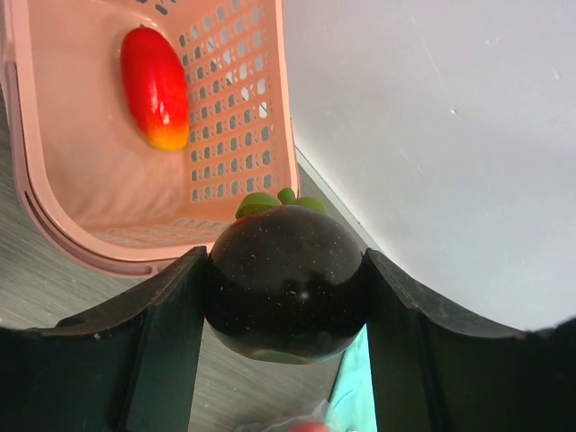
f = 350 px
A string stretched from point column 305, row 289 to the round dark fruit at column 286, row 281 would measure 6 mm.
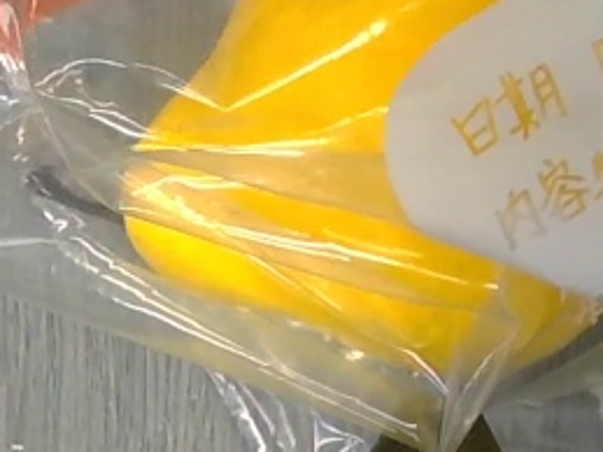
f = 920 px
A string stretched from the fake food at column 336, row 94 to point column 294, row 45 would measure 10 mm.
